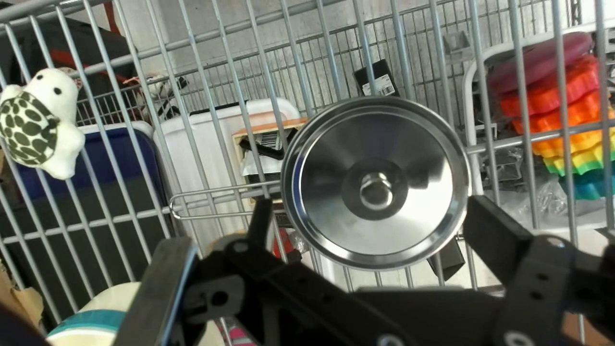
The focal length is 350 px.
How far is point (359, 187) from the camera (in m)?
0.210
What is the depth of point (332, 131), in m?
0.205
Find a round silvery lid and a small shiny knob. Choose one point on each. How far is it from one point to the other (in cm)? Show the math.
Round silvery lid: at (332, 226), depth ≈ 21.8 cm
Small shiny knob: at (376, 191), depth ≈ 20.8 cm
Gap across the image ≈ 3.4 cm
Depth gap = 21.8 − 20.8 = 1.0 cm
Straight-line distance = √(gap across the image² + depth gap²) = √(3.4² + 1.0²) = 3.5 cm
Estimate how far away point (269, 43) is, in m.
0.917
